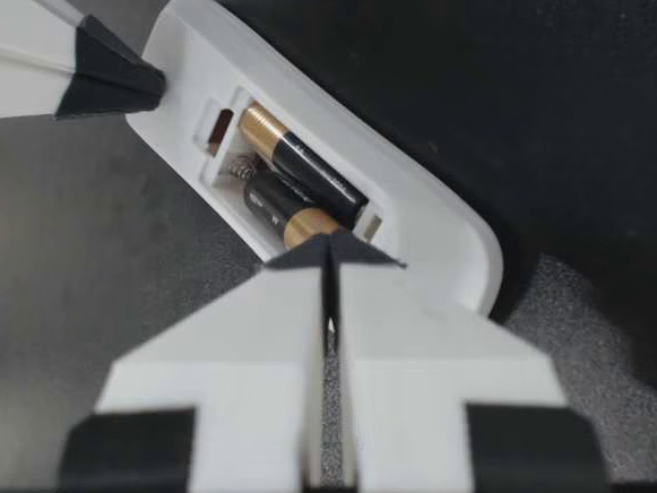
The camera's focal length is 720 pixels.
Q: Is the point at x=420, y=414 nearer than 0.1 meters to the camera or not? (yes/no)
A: Yes
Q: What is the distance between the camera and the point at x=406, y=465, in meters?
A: 0.06 meters
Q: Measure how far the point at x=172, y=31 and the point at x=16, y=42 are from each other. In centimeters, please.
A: 5 centimeters
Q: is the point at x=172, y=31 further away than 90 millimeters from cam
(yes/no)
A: Yes
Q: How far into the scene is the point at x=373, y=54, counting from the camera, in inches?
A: 8 inches
